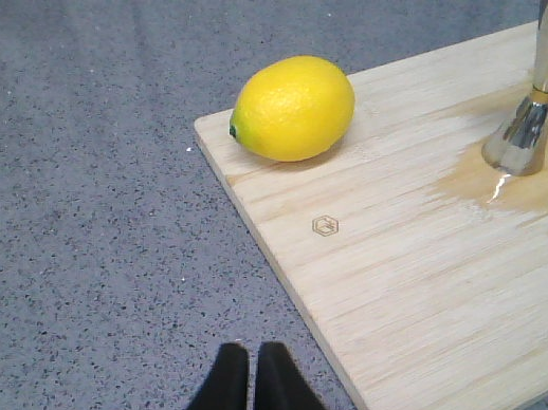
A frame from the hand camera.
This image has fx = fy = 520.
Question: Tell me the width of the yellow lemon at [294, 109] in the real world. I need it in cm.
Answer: 7.3

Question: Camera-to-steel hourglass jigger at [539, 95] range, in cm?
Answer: 32.8

